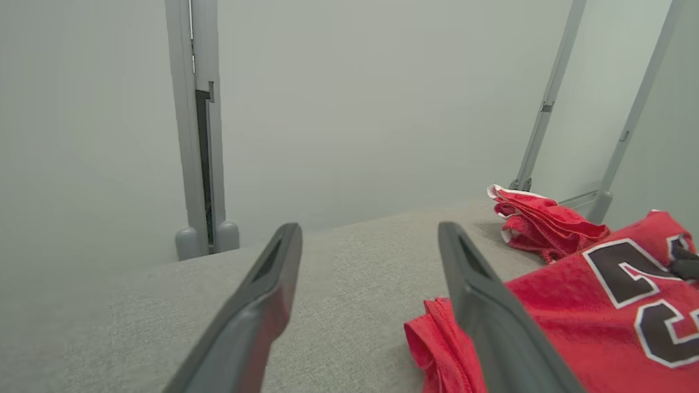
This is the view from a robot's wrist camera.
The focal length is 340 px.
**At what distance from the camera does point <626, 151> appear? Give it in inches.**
Looks like 41.0 in.

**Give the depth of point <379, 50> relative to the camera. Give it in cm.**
70.8 cm from the camera.

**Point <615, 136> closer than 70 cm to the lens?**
No

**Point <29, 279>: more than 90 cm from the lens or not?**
No

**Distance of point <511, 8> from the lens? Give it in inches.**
That's 32.8 in.

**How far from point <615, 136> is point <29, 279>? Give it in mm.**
About 1678 mm.

